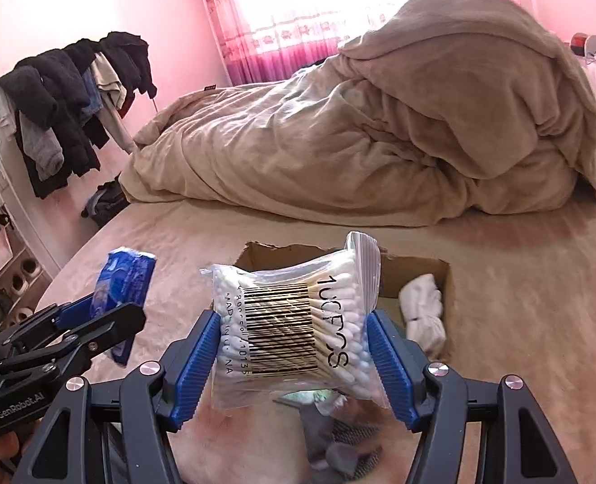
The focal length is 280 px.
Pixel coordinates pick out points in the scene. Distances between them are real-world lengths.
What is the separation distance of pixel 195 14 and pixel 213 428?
328.6 centimetres

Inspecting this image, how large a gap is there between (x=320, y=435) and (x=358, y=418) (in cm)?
3.6

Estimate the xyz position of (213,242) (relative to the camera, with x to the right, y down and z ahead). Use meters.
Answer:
(-0.163, 0.001, 0.516)

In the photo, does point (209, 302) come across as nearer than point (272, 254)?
No

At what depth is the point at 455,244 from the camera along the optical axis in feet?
1.26

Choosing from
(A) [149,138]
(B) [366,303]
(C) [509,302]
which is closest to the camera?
(B) [366,303]

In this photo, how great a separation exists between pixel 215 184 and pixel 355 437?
540 mm

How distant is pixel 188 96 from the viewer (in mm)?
790

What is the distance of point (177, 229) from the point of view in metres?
0.59

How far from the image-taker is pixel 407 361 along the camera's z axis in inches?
3.17

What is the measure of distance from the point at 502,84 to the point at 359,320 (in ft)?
1.03

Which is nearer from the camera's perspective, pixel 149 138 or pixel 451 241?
pixel 451 241

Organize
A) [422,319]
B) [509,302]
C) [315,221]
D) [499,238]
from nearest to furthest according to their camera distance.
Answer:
1. [422,319]
2. [509,302]
3. [499,238]
4. [315,221]

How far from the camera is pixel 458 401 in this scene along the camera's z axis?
2.26 inches

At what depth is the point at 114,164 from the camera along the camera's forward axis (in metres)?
1.65

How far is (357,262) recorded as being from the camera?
4.92 inches

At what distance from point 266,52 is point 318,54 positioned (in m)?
0.56

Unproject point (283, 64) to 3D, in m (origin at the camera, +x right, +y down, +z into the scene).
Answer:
(-0.141, -1.794, 2.398)

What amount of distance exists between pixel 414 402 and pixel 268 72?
10.034 ft

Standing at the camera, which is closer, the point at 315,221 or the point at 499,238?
the point at 499,238

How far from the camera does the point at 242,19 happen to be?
2153 mm

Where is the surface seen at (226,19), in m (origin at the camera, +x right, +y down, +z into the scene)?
(-0.745, -2.371, 2.184)

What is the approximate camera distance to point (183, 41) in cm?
200.1
